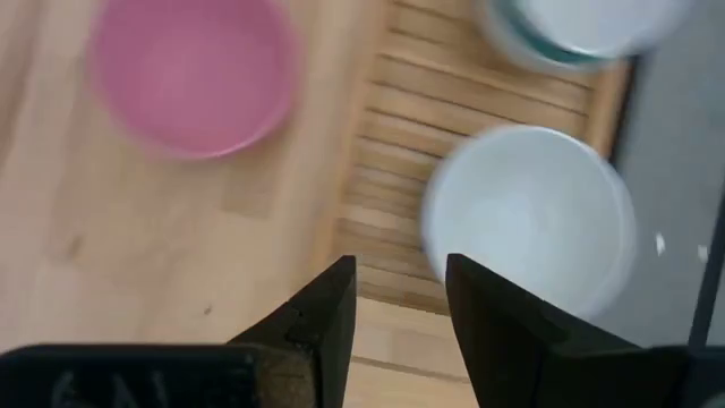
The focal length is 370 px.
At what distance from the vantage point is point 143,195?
13.16 inches

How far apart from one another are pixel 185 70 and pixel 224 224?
14.4 cm

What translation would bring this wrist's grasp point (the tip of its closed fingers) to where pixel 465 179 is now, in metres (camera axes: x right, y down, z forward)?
(0.066, -0.038, 0.168)

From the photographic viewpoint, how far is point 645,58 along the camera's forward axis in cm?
39.7

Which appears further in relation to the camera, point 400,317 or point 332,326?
point 400,317

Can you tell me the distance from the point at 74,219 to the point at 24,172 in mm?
59

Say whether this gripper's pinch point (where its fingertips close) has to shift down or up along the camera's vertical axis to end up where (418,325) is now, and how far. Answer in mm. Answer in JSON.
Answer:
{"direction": "down", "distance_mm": 92}

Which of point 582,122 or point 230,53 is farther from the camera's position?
point 582,122

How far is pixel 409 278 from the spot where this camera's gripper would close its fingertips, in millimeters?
255

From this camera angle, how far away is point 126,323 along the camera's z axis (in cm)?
33.3

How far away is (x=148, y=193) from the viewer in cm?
33.5

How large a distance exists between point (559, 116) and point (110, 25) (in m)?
0.411

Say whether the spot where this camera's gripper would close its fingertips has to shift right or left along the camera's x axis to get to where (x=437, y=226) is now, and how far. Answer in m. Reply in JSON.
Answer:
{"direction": "right", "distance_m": 0.043}

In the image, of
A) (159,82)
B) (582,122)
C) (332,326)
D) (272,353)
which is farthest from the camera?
(582,122)

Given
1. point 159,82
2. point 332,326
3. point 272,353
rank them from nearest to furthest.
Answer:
point 272,353
point 332,326
point 159,82

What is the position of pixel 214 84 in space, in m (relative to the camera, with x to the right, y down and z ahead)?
(-0.135, -0.109, 0.328)

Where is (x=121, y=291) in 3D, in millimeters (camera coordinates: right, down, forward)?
(-224, 79, 332)

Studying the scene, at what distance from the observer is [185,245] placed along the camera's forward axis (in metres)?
0.338

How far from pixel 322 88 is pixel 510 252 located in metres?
0.225

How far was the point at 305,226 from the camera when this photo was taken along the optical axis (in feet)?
1.129

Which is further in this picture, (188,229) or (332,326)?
(188,229)

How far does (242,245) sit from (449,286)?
281mm

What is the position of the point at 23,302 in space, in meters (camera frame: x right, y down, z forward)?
(-0.306, 0.087, 0.324)

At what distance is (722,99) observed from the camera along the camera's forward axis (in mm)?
414

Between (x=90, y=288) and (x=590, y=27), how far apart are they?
47.5 cm

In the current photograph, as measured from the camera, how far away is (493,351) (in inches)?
2.90

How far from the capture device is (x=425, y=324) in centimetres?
33.4
